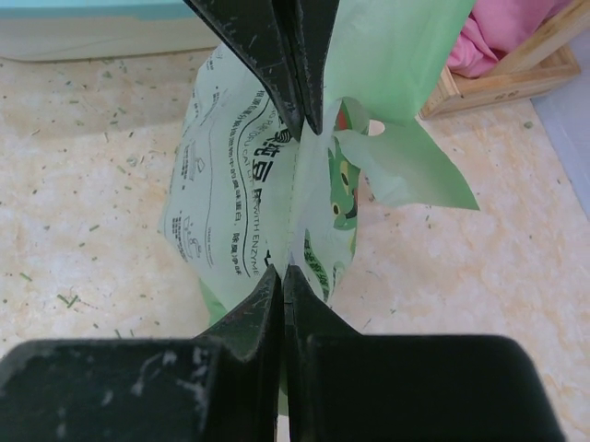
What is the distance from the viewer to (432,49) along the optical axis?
0.150m

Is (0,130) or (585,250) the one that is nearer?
(0,130)

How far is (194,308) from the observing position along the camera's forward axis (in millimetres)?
318

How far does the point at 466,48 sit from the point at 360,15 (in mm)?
371

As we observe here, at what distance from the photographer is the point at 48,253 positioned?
296 millimetres

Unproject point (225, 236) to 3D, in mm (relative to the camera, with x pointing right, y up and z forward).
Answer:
(-33, -6, 173)

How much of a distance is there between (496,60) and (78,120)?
19.39 inches

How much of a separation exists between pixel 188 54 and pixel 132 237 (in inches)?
7.96

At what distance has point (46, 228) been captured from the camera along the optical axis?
0.301 meters

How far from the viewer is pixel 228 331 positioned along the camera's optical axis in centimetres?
8.1

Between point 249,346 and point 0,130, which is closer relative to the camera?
point 249,346

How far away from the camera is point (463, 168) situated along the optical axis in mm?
446

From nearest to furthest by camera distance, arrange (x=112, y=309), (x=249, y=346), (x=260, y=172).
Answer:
(x=249, y=346)
(x=260, y=172)
(x=112, y=309)

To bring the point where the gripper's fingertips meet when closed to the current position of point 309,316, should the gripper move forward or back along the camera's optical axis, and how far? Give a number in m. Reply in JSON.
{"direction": "back", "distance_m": 0.057}

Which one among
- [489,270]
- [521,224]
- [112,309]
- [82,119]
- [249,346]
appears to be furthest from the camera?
[521,224]

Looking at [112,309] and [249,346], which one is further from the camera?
[112,309]

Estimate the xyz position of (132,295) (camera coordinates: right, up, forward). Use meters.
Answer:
(-0.139, -0.061, 0.306)

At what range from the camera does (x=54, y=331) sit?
28.4 cm

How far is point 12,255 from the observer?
0.948 feet

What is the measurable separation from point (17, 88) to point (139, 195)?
0.145 meters

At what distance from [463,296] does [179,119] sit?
357mm

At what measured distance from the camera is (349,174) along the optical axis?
0.887 feet

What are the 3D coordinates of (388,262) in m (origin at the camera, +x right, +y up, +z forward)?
(0.099, -0.041, 0.383)

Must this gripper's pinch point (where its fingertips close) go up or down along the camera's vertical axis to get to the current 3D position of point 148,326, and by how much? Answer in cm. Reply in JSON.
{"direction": "down", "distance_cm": 6.7}

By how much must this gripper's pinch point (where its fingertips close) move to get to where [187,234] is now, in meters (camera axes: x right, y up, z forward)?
(-0.055, 0.015, 0.047)

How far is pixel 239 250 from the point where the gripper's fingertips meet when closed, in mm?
28

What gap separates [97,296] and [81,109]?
0.175m
